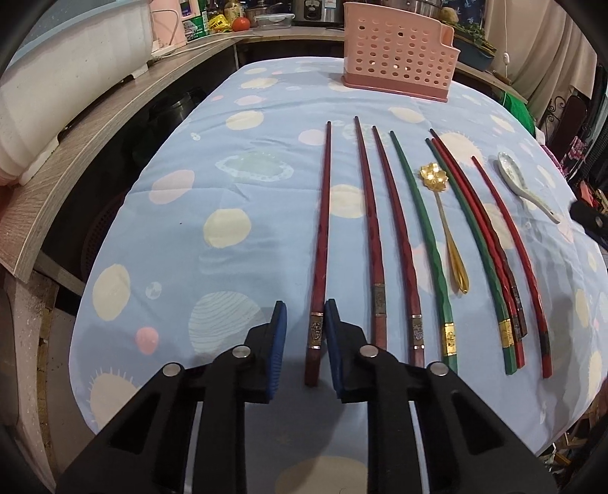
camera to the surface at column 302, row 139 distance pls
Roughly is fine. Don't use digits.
Two hundred ten millimetres.
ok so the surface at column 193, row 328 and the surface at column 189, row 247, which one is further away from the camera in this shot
The surface at column 189, row 247.
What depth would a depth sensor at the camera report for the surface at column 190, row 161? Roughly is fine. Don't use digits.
Two hundred one millimetres.
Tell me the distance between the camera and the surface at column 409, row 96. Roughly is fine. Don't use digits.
Two hundred eighty-three millimetres.
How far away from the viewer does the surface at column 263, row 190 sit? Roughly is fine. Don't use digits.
One hundred seventy-six millimetres.
